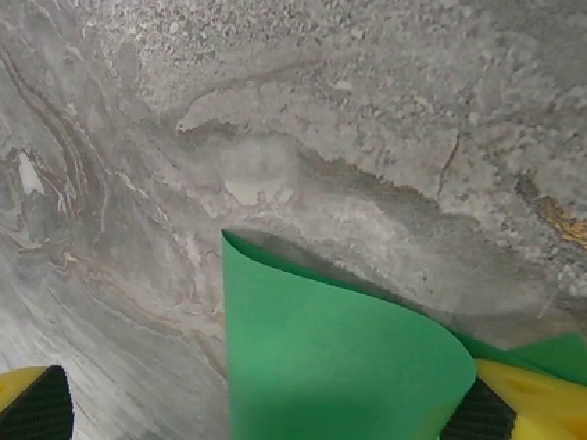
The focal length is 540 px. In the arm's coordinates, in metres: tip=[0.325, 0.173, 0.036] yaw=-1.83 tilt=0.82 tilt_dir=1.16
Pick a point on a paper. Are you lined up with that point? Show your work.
Paper: pixel (332, 404)
Spot straight below the gripper: (345, 328)
Error right in the image ≈ -0.004 m
Error up in the image ≈ -0.022 m
Image right, in the arm's axes = (cos(yaw), sin(yaw)) = (cos(-1.83), sin(-1.83)) = (-0.256, -0.967)
Image up, in the arm's axes = (-sin(yaw), cos(yaw)) = (0.967, -0.256)
Move = error right · image right + error up · image up = -0.004 · (-0.256, -0.967) + (-0.022) · (0.967, -0.256) = (-0.020, 0.009) m
Target = tip + move = (0.325, 0.173) + (-0.020, 0.009) = (0.305, 0.182) m
Distance to move = √((-0.020)² + 0.009²) = 0.022 m
Lined up (within 0.02 m)? 0.022 ≥ 0.02, so no
